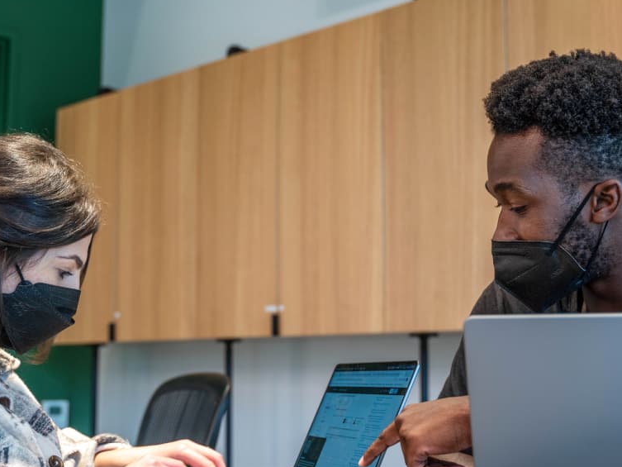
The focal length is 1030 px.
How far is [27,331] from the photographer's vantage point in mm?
1417

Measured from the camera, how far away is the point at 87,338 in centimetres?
417

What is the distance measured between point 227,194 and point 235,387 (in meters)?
0.88

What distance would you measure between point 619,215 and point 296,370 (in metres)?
2.53

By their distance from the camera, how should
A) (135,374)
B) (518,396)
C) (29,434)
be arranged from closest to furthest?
(518,396), (29,434), (135,374)

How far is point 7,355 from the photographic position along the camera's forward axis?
152 cm

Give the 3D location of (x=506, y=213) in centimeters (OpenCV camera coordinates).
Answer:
(28, -3, 147)

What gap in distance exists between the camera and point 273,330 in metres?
3.41

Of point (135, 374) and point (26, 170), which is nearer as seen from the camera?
point (26, 170)

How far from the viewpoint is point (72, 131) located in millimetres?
4420

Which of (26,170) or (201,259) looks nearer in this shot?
(26,170)

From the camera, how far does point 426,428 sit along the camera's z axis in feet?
3.82

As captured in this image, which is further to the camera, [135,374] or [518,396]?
[135,374]

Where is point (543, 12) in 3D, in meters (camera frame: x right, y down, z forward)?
(0.62, -0.58, 2.70)

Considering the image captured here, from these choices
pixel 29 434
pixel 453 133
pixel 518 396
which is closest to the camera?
pixel 518 396

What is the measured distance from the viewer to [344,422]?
1.41 metres

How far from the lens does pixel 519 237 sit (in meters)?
1.45

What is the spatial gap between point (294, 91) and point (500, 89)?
195 centimetres

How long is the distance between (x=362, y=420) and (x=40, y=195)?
0.51 m

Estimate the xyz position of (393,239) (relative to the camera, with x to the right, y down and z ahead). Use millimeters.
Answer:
(243, 17, 3024)

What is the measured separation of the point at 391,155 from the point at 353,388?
1.69 meters

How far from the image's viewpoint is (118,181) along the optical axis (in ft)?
13.5

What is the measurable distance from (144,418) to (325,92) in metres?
1.16
